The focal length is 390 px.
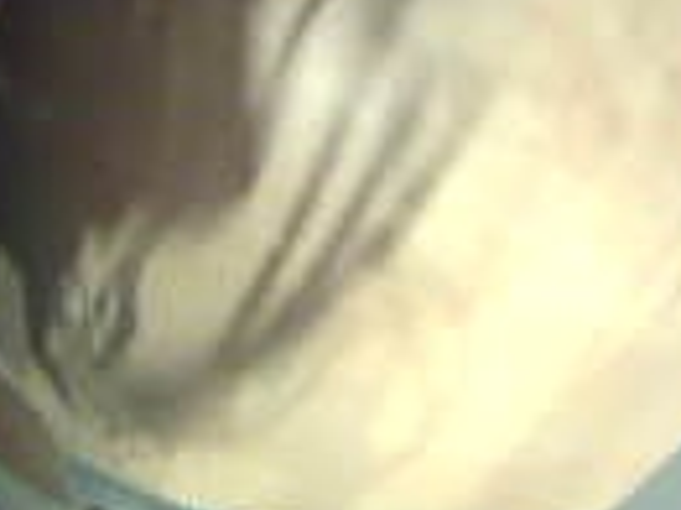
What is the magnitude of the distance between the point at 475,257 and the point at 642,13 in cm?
8.1

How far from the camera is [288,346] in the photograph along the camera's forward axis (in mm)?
124

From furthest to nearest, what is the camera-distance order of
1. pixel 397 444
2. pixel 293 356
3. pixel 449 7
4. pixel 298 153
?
pixel 397 444 → pixel 293 356 → pixel 298 153 → pixel 449 7

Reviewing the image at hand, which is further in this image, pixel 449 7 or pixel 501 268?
pixel 501 268

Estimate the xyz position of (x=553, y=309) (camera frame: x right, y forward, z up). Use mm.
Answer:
(67, 119, -21)

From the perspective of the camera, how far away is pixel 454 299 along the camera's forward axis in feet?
0.377

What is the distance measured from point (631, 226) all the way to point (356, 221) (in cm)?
8.5

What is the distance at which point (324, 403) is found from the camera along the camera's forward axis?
0.139 metres

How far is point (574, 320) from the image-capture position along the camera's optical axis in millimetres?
122

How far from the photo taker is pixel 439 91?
8.2 centimetres

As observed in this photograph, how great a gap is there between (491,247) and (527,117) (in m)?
0.038

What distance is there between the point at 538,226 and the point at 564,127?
0.030 meters

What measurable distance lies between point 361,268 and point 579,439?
0.158 metres

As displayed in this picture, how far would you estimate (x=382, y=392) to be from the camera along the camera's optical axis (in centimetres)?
13.7

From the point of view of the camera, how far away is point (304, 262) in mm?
108

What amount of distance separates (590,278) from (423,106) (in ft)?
0.263

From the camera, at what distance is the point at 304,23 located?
0.077 m

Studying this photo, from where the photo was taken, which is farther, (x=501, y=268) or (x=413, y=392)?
(x=413, y=392)

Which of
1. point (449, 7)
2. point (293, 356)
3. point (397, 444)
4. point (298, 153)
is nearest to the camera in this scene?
point (449, 7)

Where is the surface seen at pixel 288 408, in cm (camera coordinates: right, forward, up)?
(-2.1, 14.0, -4.9)

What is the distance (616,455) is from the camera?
19.5cm

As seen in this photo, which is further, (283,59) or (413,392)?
(413,392)

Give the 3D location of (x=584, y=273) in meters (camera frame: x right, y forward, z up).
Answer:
(0.075, 0.111, -0.009)
